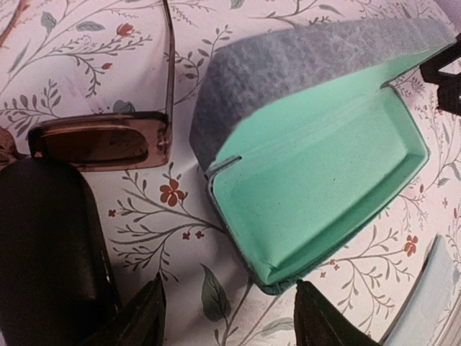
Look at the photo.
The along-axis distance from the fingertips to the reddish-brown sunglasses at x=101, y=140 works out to 20 mm.
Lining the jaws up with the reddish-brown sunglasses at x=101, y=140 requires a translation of 50 mm left and 60 mm up.
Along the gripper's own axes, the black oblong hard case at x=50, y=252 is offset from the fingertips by 67 mm left, 28 mm up and 10 mm back.
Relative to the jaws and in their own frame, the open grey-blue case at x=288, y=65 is 12 mm right, 86 mm up and 11 mm back.
